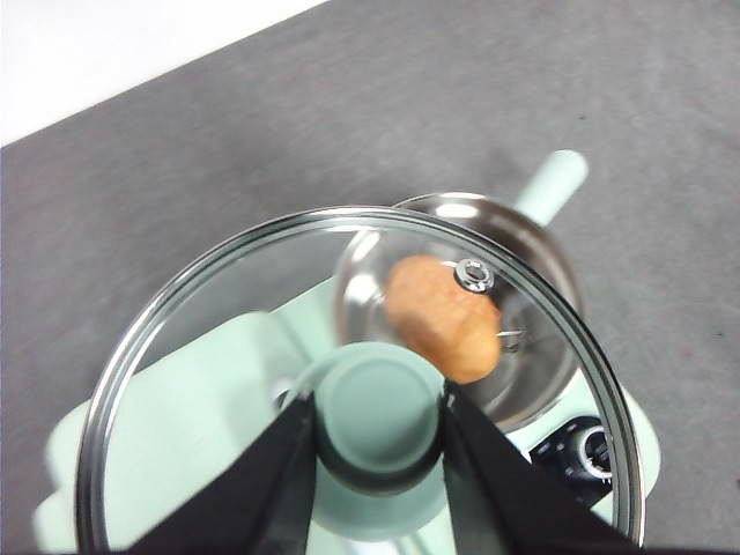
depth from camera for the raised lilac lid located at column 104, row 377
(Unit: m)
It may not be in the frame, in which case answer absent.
absent

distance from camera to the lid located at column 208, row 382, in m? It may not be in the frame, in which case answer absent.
0.346 m

